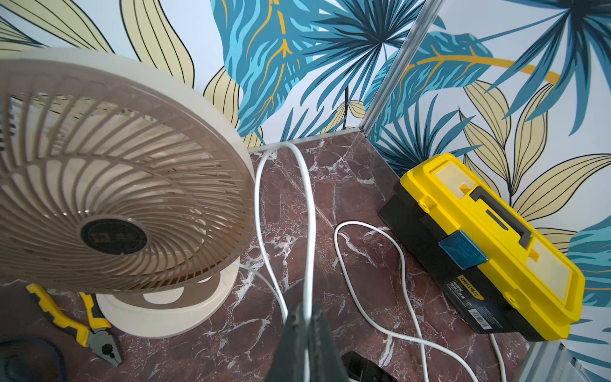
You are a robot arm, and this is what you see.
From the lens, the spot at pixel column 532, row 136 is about 18.7 in away.
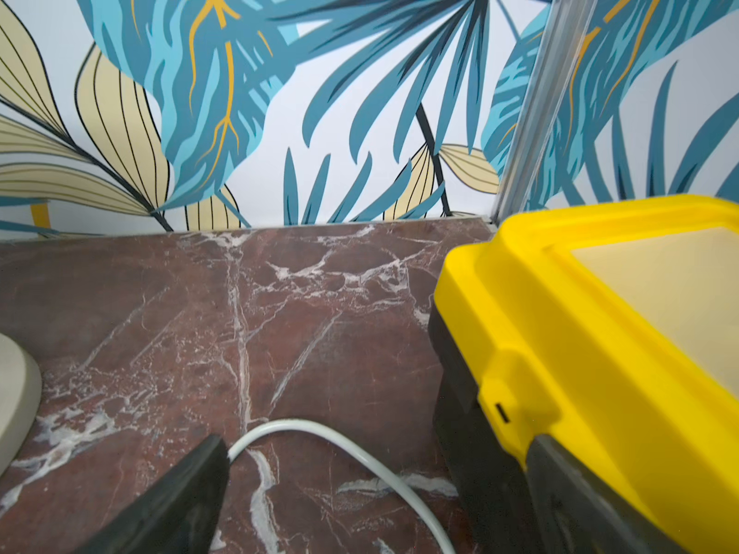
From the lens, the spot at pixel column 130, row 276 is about 14.6 in away.
